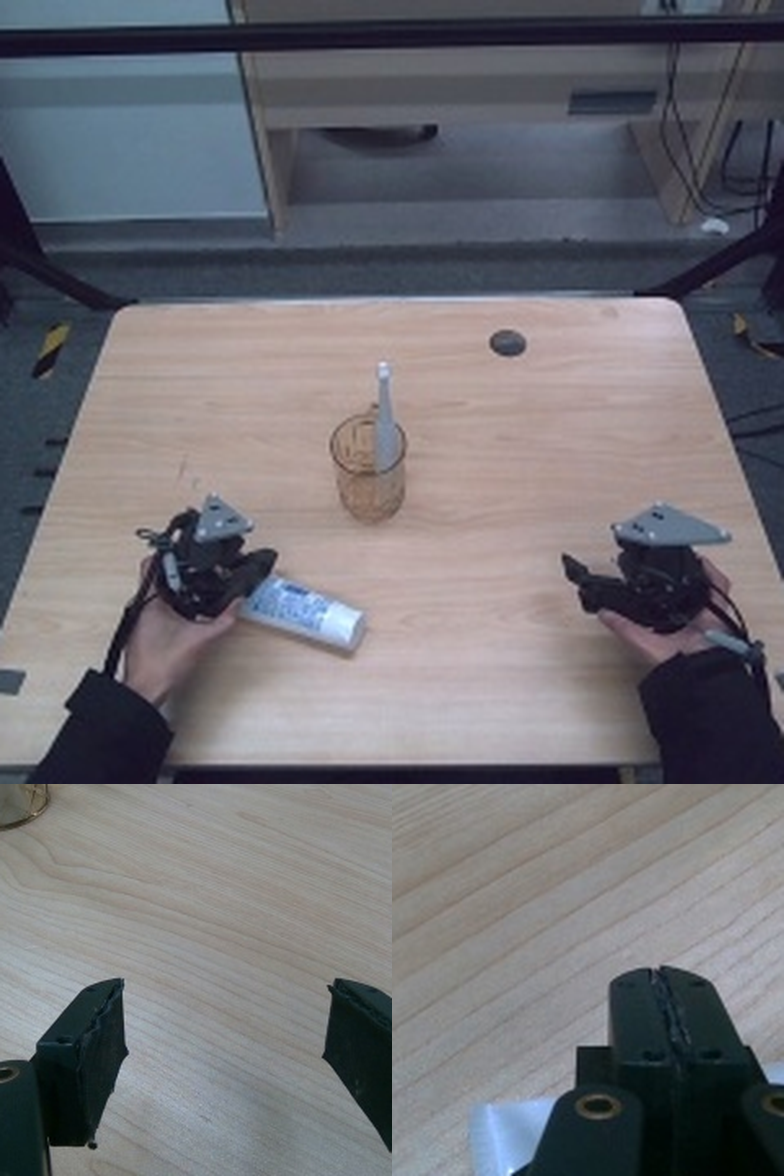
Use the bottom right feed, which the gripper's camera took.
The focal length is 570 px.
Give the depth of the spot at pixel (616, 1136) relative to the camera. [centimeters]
6.6 centimeters, roughly.

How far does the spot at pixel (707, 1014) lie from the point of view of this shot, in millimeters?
Approximately 88 millimeters.

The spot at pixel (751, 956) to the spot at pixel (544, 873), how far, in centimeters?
I'd say 5.8 centimeters.

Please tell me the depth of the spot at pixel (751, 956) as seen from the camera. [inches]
It's about 5.5 inches away.

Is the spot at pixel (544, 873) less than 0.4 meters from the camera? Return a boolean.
True

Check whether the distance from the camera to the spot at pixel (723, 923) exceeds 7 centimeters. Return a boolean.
True

